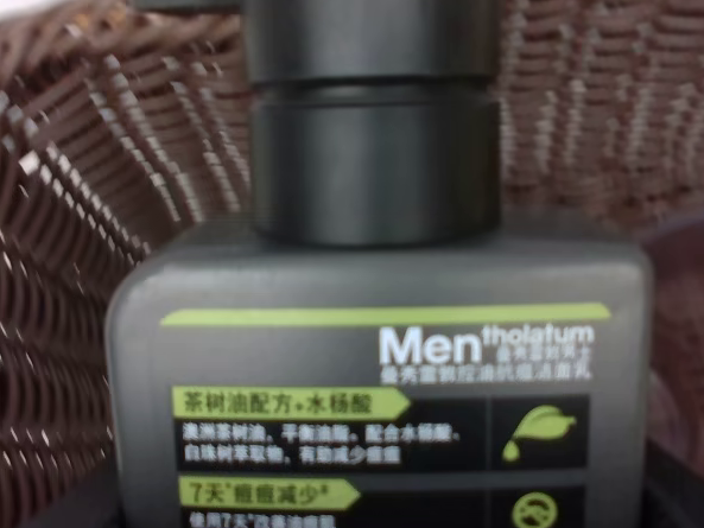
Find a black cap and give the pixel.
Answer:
(375, 166)

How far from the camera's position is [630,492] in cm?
10.0

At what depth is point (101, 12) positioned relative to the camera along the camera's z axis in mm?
188

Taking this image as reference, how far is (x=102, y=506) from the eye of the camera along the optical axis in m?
0.109

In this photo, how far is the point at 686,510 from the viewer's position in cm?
10.4

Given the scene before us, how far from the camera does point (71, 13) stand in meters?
0.188

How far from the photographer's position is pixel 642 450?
0.328ft

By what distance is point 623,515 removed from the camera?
101 millimetres

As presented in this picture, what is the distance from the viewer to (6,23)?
0.187 metres
